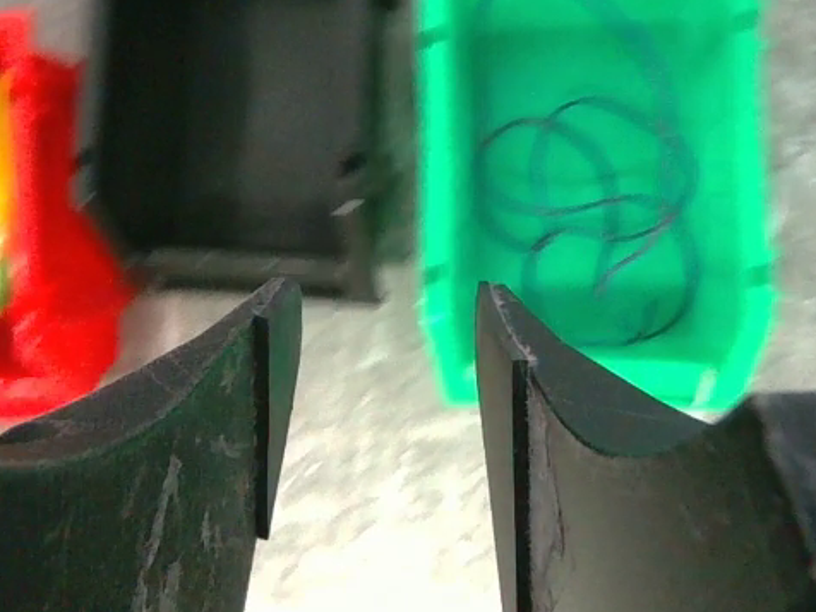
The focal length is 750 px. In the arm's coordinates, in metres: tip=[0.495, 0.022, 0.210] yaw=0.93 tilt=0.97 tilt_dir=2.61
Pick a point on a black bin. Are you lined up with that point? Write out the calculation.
Black bin: at (232, 174)
Spot straight below the gripper: (456, 288)
Gap right in the image ≈ -0.119 m
Gap up in the image ≈ 0.055 m
Image right, in the arm's axes = (cos(yaw), sin(yaw)) = (cos(0.93), sin(0.93)) = (0.598, 0.802)
Image up, in the arm's axes = (-sin(yaw), cos(yaw)) = (-0.802, 0.598)
Move = gap right · image right + gap up · image up = -0.119 · (0.598, 0.802) + 0.055 · (-0.802, 0.598) = (-0.115, -0.063) m
Target = tip + move = (0.495, 0.022) + (-0.115, -0.063) = (0.380, -0.041) m
Length of the move = √((-0.115)² + (-0.063)²) = 0.131 m
Lined up (within 0.02 m)? 0.131 ≥ 0.02, so no
